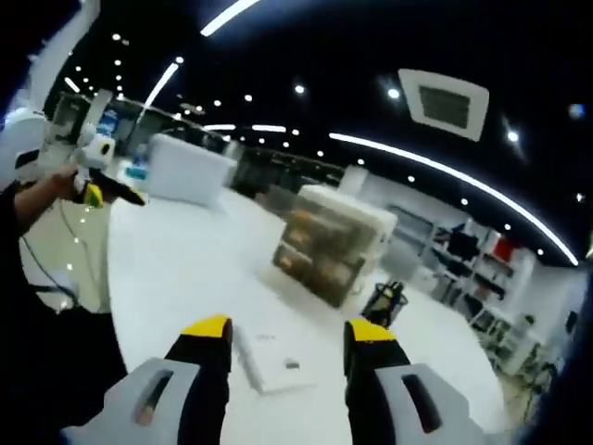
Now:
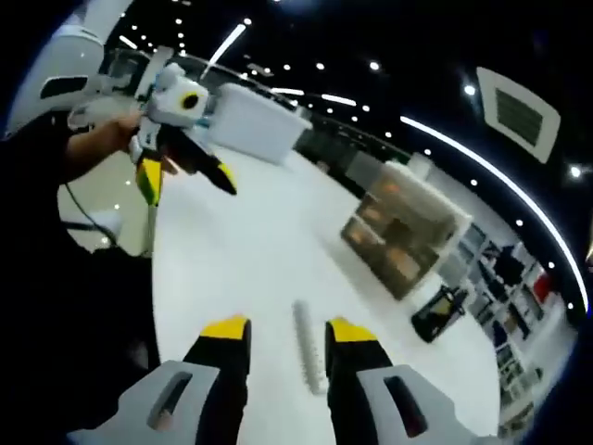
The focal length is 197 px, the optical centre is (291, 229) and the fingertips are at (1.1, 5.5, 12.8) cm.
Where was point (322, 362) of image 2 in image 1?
[262, 369]
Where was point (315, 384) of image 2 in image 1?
[259, 387]
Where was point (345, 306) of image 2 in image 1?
[284, 324]
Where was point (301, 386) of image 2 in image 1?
[249, 389]
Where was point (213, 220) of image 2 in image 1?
[155, 265]
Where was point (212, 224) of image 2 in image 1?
[155, 269]
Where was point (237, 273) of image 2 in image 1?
[181, 307]
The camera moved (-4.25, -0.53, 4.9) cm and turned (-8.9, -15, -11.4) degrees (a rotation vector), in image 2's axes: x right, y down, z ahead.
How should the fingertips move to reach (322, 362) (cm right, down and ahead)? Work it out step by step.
Same point in image 1: (262, 369)
Lens distortion: too large to triangulate
Depth by eye ≈ 16.2 cm
Right of the camera ≈ 3.2 cm
Down from the camera ≈ 13.2 cm
Offset = (right, down, depth) - fingertips = (3.2, 13.2, 16.2) - (1.1, 5.5, 12.8) = (2.1, 7.7, 3.4) cm
If I closed now, would that point be between the fingertips? no
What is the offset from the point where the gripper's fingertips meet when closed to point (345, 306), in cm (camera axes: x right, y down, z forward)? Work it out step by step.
Same point in image 1: (284, 324)
Lens distortion: too large to triangulate
Depth by eye ≈ 27.5 cm
Right of the camera ≈ 8.2 cm
Down from the camera ≈ 11.7 cm
Offset = (right, down, depth) - fingertips = (8.2, 11.7, 27.5) - (1.1, 5.5, 12.8) = (7.1, 6.2, 14.7) cm
If I closed now, would that point be between the fingertips? no
